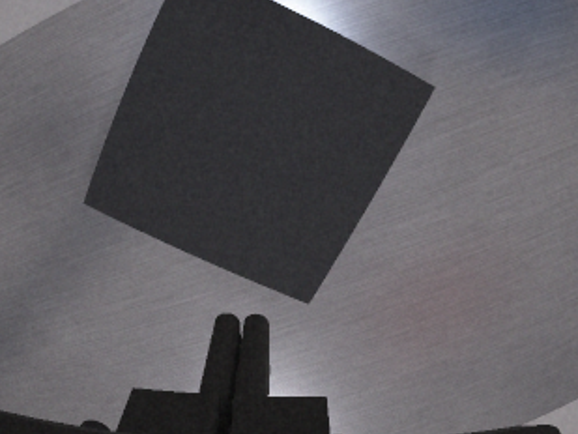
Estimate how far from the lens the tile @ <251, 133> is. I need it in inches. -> approximately 5.6 inches
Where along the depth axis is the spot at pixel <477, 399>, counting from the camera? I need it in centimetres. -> approximately 19.9 centimetres
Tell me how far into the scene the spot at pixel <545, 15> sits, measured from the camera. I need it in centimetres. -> approximately 13.5 centimetres
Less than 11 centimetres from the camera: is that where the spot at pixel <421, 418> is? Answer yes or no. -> no
